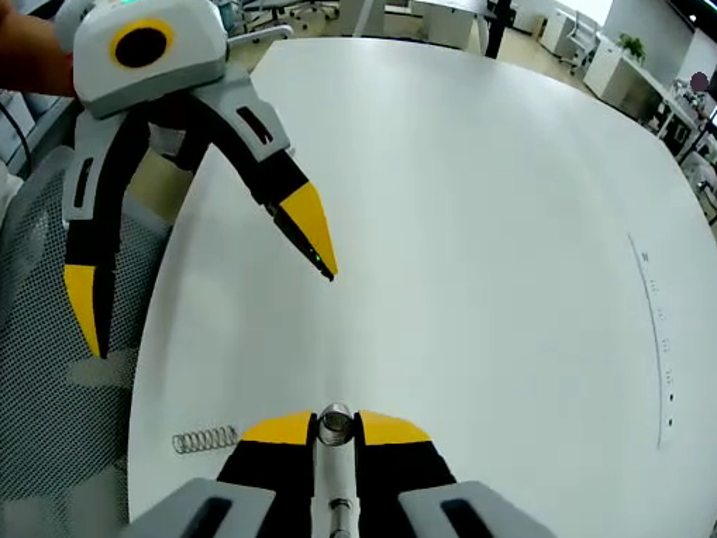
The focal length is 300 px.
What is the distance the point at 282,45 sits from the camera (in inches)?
18.10

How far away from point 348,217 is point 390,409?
169mm

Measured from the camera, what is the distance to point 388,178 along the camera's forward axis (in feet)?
0.970

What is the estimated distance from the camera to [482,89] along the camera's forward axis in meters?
0.407

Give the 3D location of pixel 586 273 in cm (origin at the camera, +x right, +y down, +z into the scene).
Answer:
(25.4, 0.4, 25.9)

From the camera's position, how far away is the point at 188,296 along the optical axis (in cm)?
22.9

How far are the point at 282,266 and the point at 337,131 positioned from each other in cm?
18.6

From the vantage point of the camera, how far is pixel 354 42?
0.466m

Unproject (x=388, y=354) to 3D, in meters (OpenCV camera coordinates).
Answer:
(0.023, 0.064, 0.218)

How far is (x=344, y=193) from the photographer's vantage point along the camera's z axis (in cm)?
28.3

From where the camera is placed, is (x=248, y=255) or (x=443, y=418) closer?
(x=443, y=418)

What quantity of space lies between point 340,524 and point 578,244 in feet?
1.158

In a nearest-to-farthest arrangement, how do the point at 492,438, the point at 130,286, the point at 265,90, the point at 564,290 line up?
the point at 492,438 → the point at 130,286 → the point at 564,290 → the point at 265,90

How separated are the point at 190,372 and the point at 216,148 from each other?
26.0 centimetres

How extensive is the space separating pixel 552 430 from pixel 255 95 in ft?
1.071

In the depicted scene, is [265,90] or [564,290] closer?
[564,290]

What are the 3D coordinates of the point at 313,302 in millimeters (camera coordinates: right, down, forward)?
(-36, 26, 233)

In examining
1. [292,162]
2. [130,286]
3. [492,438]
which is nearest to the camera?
[292,162]

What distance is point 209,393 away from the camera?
0.639 feet

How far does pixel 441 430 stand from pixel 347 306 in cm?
12.2

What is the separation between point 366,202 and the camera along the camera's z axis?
0.918 ft

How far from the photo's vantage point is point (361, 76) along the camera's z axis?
1.294 ft

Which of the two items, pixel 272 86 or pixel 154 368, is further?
pixel 272 86
